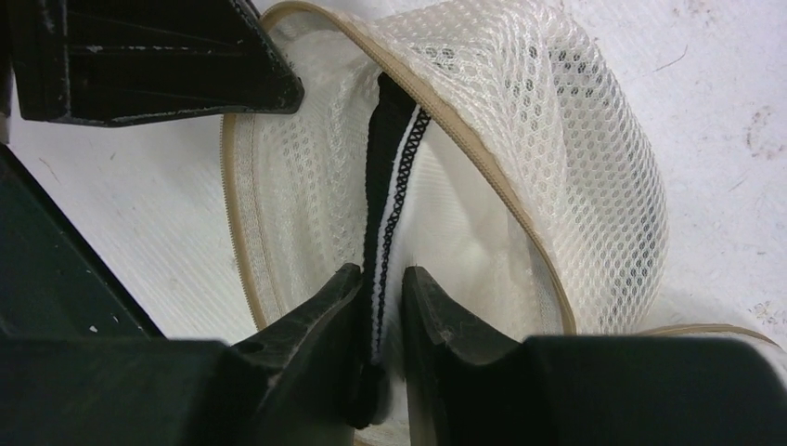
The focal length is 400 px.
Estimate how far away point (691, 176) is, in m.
0.196
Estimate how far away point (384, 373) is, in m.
0.111
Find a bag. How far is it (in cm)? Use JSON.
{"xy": [501, 192], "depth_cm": 11.4}
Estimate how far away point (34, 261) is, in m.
0.217
